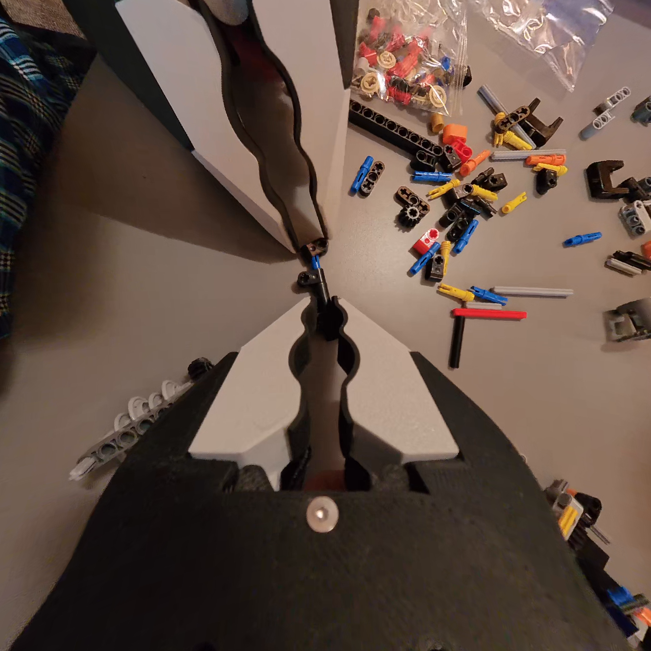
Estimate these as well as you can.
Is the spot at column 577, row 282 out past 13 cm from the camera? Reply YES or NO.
YES
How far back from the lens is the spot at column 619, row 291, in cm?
18.4 cm
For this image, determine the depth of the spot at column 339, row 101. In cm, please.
10.7 cm
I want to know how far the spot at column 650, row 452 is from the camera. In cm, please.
17.3 cm
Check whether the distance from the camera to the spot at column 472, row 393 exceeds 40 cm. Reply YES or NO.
NO
